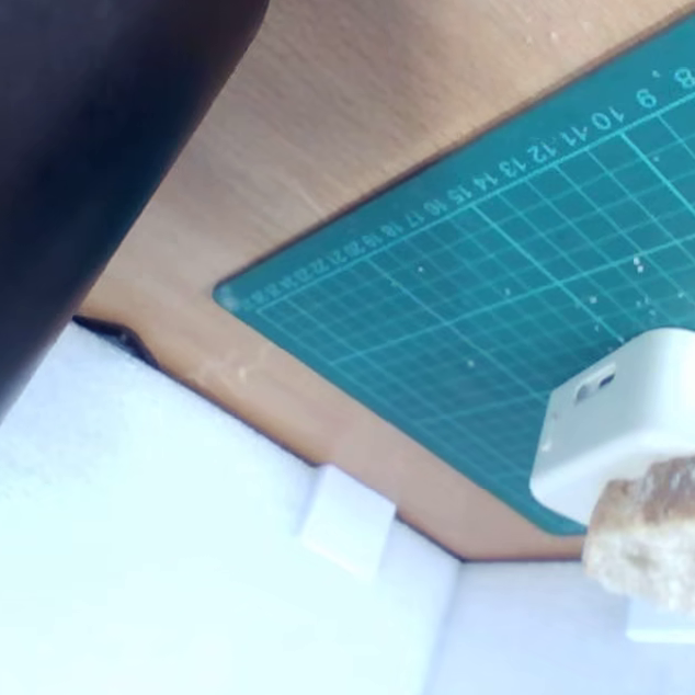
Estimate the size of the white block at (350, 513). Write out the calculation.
Actual size ≈ 6.5 cm
Opposite edges: (326, 557), (366, 487)
Size in pixels = √((366 − 326)² + (557 − 487)²) = 81 px
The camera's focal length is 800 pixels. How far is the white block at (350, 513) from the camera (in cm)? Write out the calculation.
Distance = focal length × actual size / size in pixels = 800 × 6.5 / 81 = 64.2 cm
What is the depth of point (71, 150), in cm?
18.4
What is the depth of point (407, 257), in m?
0.40
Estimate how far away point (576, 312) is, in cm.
38.8
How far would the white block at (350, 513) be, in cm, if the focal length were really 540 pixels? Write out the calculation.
Distance = focal length × actual size / size in pixels = 540 × 6.5 / 81 = 43.3 cm
